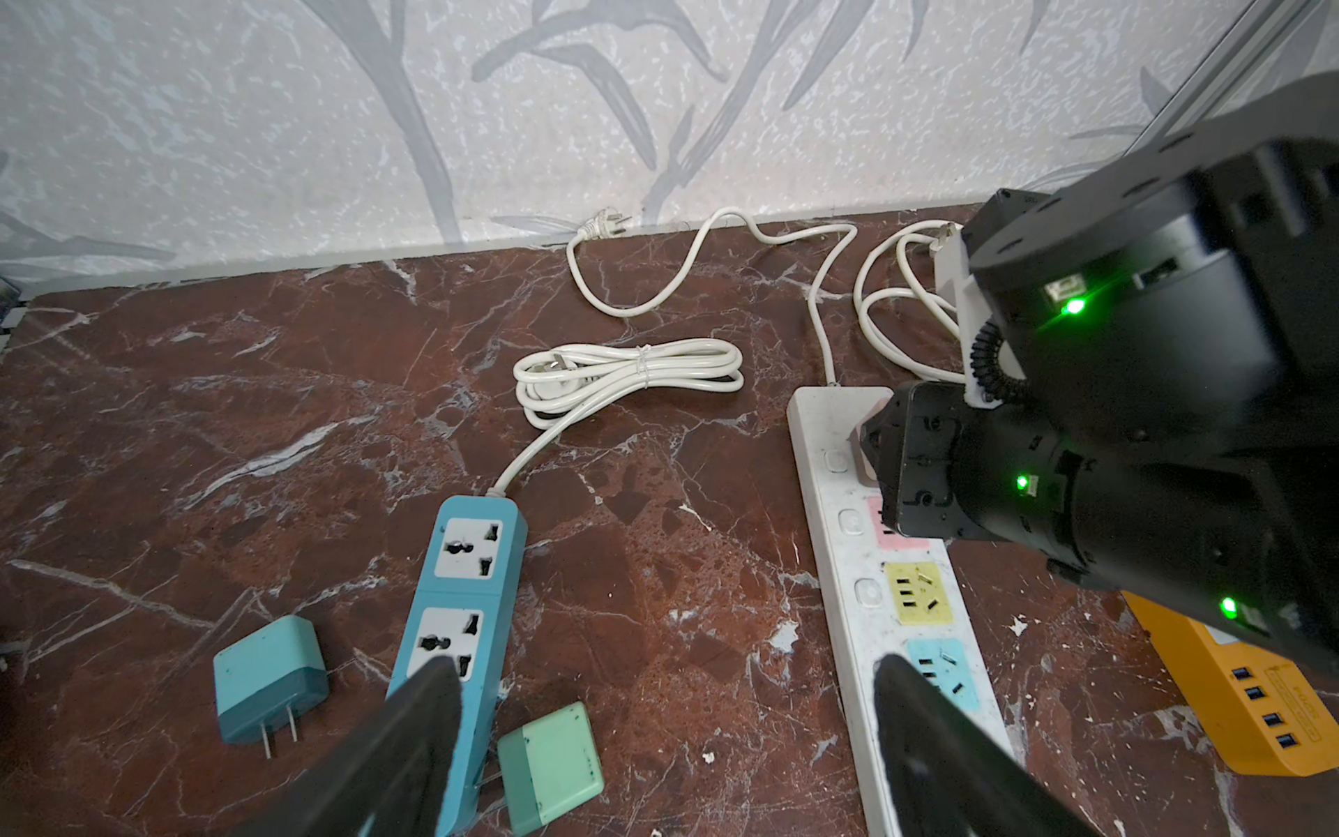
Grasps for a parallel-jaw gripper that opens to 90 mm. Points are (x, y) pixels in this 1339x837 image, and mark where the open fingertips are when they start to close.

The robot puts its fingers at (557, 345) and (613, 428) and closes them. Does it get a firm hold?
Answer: Yes

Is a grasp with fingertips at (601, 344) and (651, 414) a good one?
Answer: Yes

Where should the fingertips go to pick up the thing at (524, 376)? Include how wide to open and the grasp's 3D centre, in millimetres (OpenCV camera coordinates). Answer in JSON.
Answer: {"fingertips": [[578, 340], [628, 424]], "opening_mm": 88, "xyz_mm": [-53, -27, 377]}

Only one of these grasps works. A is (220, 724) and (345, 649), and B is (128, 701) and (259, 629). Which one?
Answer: A

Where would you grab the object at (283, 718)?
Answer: [[213, 748], [338, 612]]

